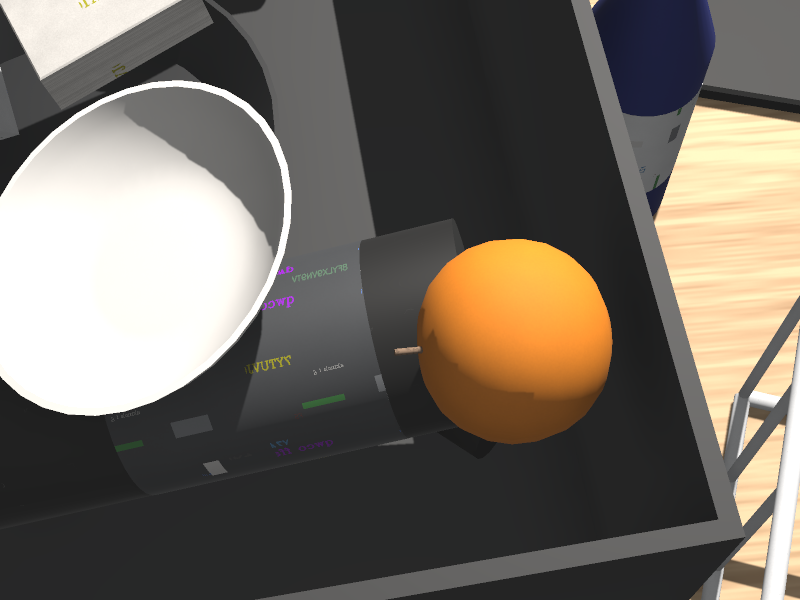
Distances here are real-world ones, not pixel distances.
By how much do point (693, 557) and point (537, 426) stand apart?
0.225ft

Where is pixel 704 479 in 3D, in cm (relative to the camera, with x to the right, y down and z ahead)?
(9.9, 5.9, 41.6)

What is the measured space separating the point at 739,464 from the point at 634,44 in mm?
204

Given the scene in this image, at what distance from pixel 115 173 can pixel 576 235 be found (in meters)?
0.202

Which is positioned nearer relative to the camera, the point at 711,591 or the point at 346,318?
the point at 346,318

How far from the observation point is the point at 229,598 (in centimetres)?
61.5

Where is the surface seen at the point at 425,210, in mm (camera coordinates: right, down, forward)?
(14, -50, 704)

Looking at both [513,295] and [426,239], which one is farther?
[426,239]

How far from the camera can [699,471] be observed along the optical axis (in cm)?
42.0

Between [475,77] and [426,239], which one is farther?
[475,77]

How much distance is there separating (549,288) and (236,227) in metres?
0.149

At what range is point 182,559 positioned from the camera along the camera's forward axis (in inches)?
24.54

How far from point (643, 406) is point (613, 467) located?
8.0 centimetres

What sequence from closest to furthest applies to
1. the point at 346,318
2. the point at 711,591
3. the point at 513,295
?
the point at 513,295 → the point at 346,318 → the point at 711,591

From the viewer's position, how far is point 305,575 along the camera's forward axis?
0.619 meters

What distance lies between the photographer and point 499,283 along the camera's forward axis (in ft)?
1.437

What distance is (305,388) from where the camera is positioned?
0.513 m

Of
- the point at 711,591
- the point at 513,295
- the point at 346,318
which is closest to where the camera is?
the point at 513,295

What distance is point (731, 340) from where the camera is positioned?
0.672 meters

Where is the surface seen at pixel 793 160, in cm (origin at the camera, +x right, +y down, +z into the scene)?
(22.2, -7.9, 71.8)

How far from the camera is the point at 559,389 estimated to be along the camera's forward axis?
43.7 centimetres

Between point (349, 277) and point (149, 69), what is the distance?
0.285 m

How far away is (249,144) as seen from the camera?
1.705 feet
